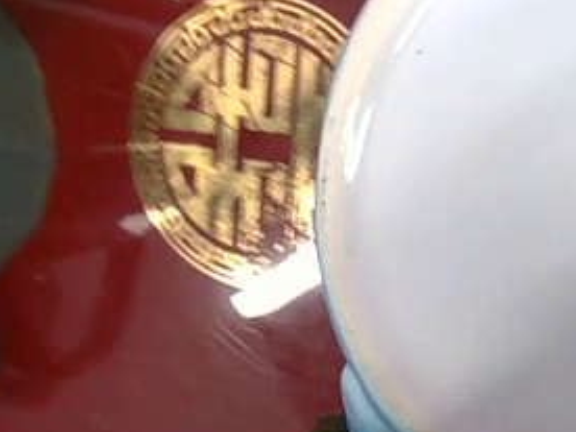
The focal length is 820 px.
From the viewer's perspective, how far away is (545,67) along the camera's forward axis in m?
0.092

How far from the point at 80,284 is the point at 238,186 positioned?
0.055 m

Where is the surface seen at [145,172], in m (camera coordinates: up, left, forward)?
(0.010, 0.036, 0.219)

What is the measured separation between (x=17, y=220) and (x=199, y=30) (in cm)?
6.8

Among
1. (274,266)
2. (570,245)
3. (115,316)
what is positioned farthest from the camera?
(115,316)

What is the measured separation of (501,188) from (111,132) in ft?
0.479

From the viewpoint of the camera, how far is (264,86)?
0.668ft

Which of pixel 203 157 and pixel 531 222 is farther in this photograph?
pixel 203 157

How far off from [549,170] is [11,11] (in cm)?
17.7

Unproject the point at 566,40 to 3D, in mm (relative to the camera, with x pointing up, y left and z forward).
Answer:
(19, -31, 91)

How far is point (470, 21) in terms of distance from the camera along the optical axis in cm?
9.8

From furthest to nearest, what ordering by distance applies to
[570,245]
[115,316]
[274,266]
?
[115,316] > [274,266] > [570,245]

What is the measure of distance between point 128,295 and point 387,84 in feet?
0.448

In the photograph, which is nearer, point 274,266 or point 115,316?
point 274,266

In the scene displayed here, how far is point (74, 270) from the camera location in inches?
9.07

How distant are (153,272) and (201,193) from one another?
0.084 feet

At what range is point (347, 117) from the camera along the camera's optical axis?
0.352ft

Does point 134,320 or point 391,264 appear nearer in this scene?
point 391,264

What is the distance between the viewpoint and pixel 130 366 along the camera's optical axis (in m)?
0.226

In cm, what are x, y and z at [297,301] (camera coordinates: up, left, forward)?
(-2.1, -0.3, 20.4)

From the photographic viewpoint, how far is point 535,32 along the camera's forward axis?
93 millimetres

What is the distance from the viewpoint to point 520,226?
9.1 centimetres

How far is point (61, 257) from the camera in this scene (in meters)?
0.232
